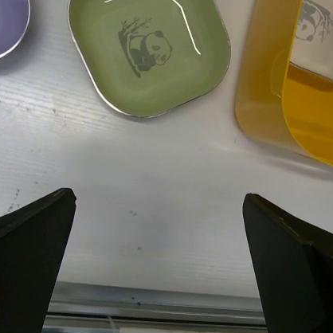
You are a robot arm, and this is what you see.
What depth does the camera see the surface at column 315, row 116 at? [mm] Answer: 380 millimetres
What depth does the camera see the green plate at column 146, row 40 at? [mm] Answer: 325 millimetres
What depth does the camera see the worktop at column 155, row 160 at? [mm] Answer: 339 millimetres
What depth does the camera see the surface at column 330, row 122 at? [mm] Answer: 385 millimetres
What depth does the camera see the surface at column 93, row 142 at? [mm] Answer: 322 millimetres
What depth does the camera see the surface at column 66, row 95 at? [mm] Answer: 312 millimetres
